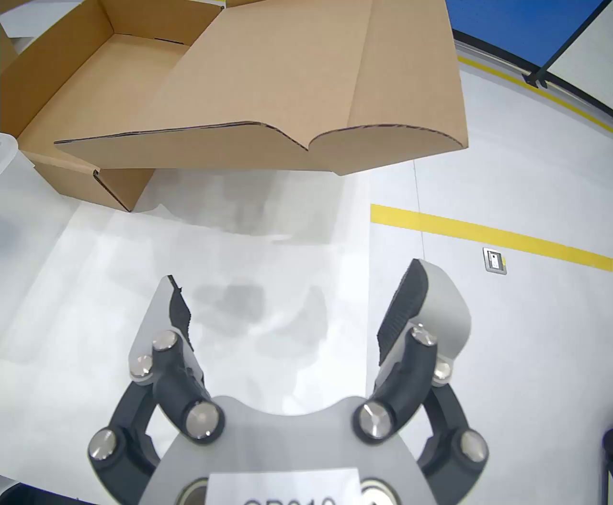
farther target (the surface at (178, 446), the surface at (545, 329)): The surface at (545, 329).
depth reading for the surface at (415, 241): 40.0 inches.
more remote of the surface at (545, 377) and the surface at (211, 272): The surface at (545, 377).
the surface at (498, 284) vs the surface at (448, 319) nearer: The surface at (448, 319).
